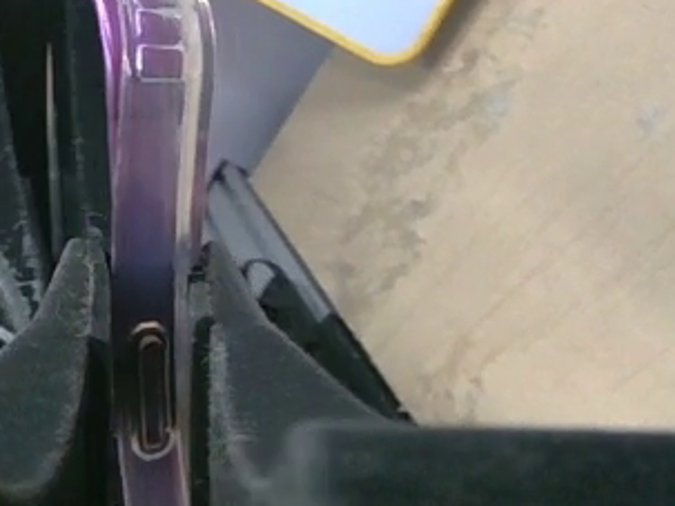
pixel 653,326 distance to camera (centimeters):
40.8
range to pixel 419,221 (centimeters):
56.1
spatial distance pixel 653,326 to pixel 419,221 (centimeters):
17.7
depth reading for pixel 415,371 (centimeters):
51.2
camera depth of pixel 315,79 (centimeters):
75.2
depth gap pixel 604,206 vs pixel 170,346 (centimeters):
32.7
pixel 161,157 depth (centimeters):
12.0
